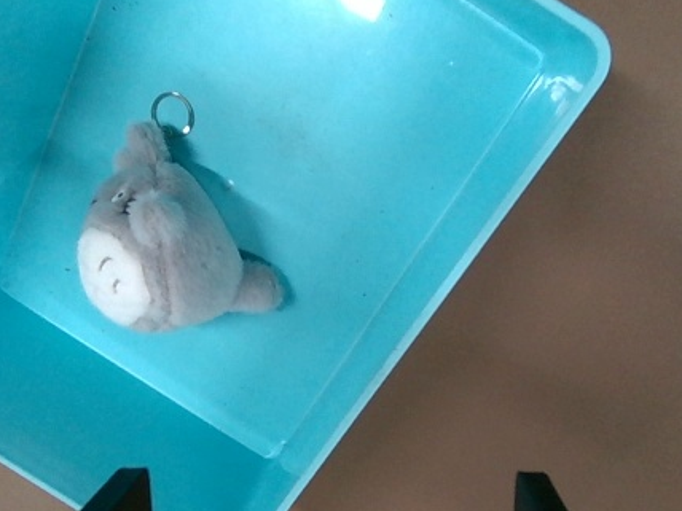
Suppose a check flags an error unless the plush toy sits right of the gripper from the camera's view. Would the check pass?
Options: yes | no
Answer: no
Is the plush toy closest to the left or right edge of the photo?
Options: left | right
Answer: left
